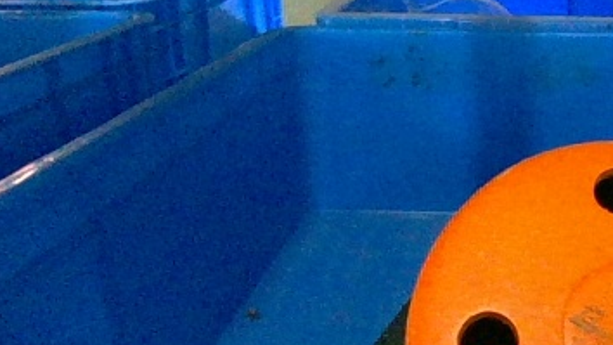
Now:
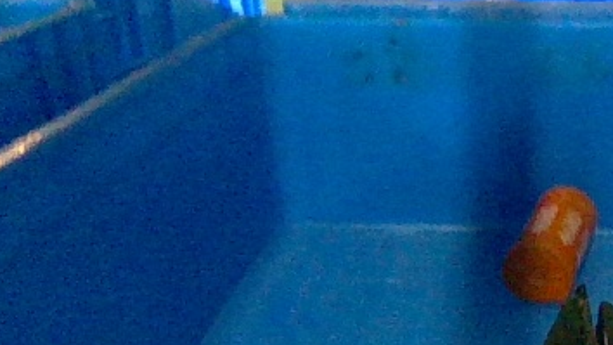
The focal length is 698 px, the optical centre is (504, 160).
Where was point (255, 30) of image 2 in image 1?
[292, 39]
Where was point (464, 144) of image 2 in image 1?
[472, 139]
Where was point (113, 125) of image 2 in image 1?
[191, 106]
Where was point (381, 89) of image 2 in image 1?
[401, 90]
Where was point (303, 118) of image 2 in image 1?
[333, 116]
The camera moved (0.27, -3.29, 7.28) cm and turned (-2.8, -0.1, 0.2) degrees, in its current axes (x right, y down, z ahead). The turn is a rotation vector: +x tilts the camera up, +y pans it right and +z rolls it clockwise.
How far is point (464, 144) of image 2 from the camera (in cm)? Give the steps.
In image 1: (472, 139)
Lens distortion: small
Corrected for the turn = (472, 139) rotated by (2.8, 0.1, -0.2) degrees = (473, 105)
Parallax in y = 105 - 144 = -39 px
Pixels from centre = 105 - 160 = -55 px
Depth = (focal length · move down - pixels from centre · move ahead) / parallax = (698 · (-3.29) - (-55) · 7.28) / (-39) = (-2296.42 - (-400.4)) / (-39) = -1896.02 / (-39) = 48.6 cm
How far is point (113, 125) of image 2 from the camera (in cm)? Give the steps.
In image 1: (191, 106)
Lens distortion: small
Corrected for the turn = (191, 106) rotated by (2.8, 0.1, -0.2) degrees = (191, 73)
Parallax in x = 191 - 113 = 78 px
Pixels from centre = 191 - 504 = -313 px
Depth = (focal length · move right - pixels from centre · move ahead) / parallax = (698 · 0.27 - (-313) · 7.28) / 78 = (188.46 - (-2278.64)) / 78 = 2467.1 / 78 = 31.6 cm
